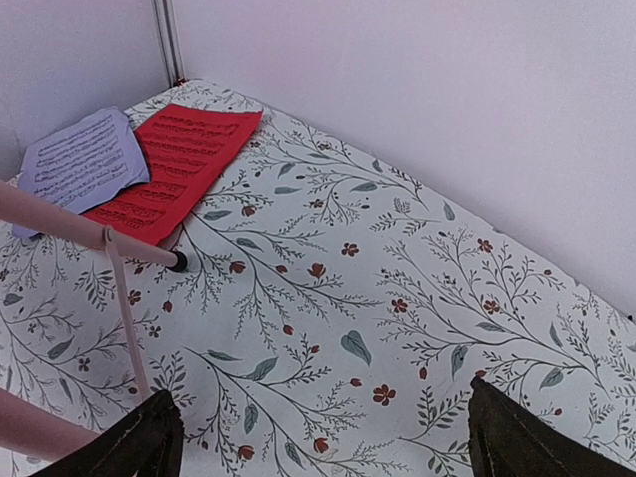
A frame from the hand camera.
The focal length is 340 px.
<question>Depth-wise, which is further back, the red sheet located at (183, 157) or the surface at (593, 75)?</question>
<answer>the red sheet located at (183, 157)</answer>
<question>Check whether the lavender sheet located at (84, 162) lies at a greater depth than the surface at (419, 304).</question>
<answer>yes</answer>
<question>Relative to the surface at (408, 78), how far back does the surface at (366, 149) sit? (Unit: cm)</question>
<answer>about 10.5 centimetres</answer>
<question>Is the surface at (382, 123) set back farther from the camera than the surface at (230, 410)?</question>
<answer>yes</answer>
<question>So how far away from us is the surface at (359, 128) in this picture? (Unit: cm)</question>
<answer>about 42.7 centimetres</answer>
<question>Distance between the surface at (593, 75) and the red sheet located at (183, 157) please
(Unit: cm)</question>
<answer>about 47.1 centimetres</answer>
